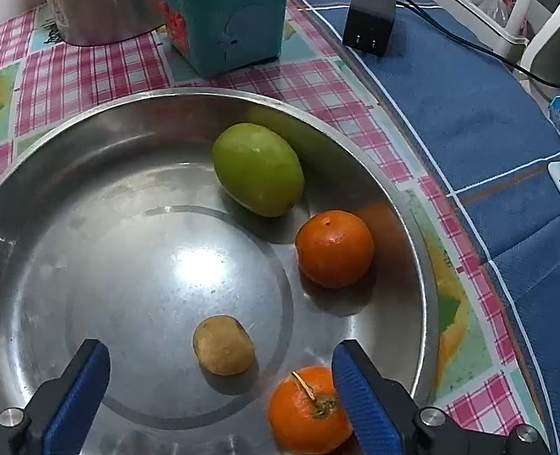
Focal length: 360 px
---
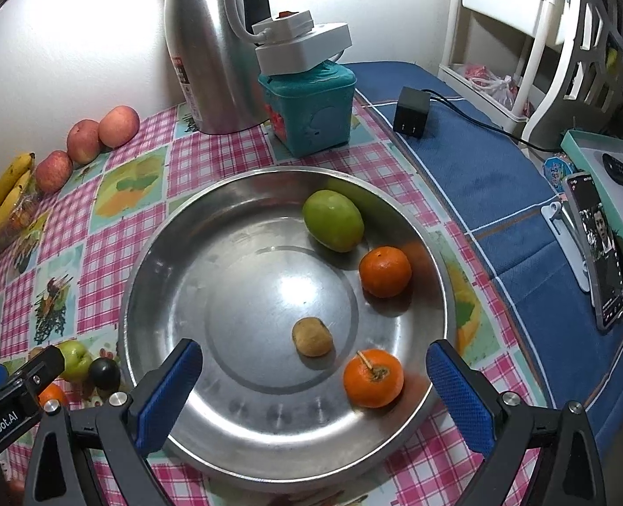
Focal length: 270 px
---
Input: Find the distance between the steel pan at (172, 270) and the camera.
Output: 0.200 meters
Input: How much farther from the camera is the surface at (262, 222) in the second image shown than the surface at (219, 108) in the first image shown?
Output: 0.039 meters
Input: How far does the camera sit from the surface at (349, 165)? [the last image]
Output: 0.262 meters
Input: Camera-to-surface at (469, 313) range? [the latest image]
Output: 0.177 meters
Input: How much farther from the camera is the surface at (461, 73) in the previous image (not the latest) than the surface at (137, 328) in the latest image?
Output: 0.116 meters
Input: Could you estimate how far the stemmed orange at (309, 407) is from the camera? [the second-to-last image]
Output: 0.120 meters
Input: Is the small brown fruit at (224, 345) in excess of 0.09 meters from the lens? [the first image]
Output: Yes
